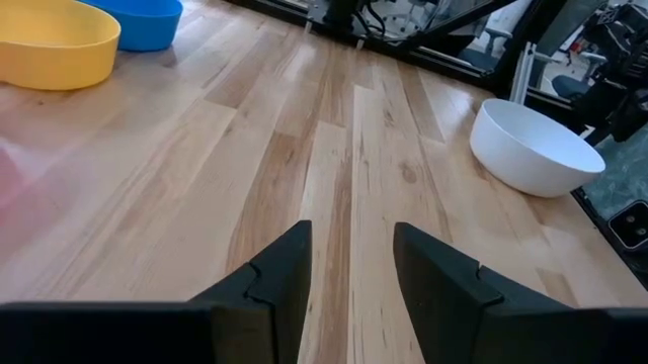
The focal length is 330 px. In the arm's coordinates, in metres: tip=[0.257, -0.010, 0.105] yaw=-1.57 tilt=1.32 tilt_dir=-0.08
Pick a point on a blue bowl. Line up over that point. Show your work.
Blue bowl: pixel (142, 20)
Spot straight below the gripper: below the image
Gap right in the image ≈ -0.210 m
Gap up in the image ≈ 0.315 m
Image right, in the arm's axes = (cos(yaw), sin(yaw)) = (cos(-1.57), sin(-1.57)) = (0.001, -1.000)
Image up, in the arm's axes = (-sin(yaw), cos(yaw)) = (1.000, 0.001)
Move = gap right * image right + gap up * image up = -0.210 * (0.001, -1.000) + 0.315 * (1.000, 0.001) = (0.315, 0.210) m
Goal = tip + move = (0.257, -0.010) + (0.315, 0.210) = (0.572, 0.200) m
Length of the move = sqrt(0.315^2 + 0.210^2) = 0.379 m
Lined up before moving (within 0.02 m)? 0.379 >= 0.02, so no
